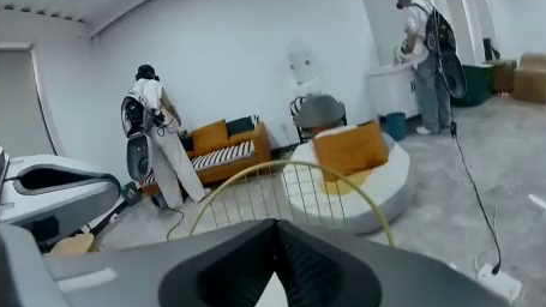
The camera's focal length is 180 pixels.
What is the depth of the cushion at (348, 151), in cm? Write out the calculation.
Actual size: about 52.1 cm
Endpoints: (318, 160), (383, 142)
Size in pixels = sqrt((383 - 318)^2 + (160 - 142)^2) = 67 px
Distance = focal length * actual size / size in pixels = 180 * 52.1 / 67 = 140.0 cm
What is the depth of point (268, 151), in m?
2.314
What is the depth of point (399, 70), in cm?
188.7
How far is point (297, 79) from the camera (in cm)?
223.7
